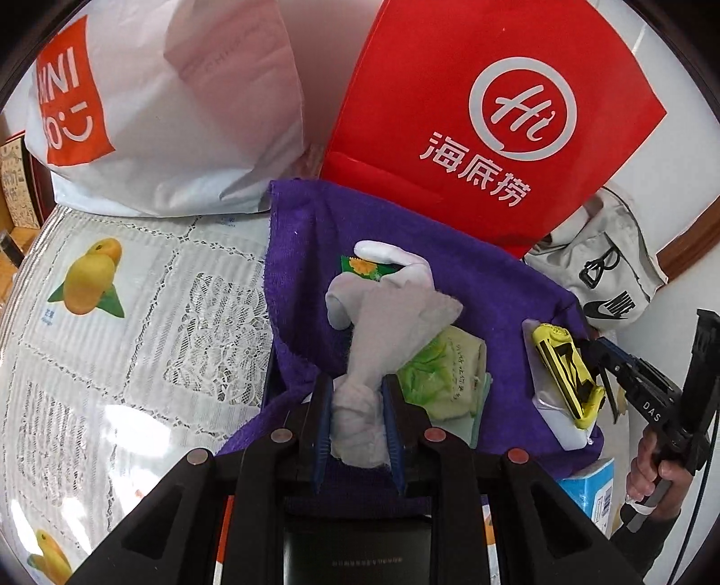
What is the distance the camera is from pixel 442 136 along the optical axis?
0.522ft

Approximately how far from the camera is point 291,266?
153 mm

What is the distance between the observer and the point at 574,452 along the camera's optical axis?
0.191 m

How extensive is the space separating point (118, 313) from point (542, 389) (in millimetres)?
329

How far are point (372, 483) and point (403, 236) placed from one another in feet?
0.581

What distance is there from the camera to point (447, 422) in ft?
0.462

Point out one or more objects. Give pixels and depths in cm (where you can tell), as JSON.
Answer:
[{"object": "green tissue pack", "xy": [446, 378], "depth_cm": 13.5}, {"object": "purple towel", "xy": [405, 234], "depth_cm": 21.2}, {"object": "red paper bag", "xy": [473, 113], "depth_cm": 13.6}, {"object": "blue tissue box", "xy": [590, 491]}, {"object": "white plastic bag", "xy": [158, 113]}, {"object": "white glove", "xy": [387, 306], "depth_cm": 13.6}]

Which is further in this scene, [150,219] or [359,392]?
[150,219]

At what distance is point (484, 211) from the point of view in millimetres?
209

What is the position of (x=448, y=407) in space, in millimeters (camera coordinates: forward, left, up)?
(135, -50, -50)

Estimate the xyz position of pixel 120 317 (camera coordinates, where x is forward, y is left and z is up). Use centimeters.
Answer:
(13.3, 15.4, -0.3)

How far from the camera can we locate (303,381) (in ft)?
0.443

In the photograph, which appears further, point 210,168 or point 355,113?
point 355,113

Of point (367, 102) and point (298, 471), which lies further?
point (367, 102)

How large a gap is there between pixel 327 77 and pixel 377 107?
5.3 cm

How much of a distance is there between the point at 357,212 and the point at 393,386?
13.7cm

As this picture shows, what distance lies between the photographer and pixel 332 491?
11.6 centimetres

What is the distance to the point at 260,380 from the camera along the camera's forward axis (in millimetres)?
155
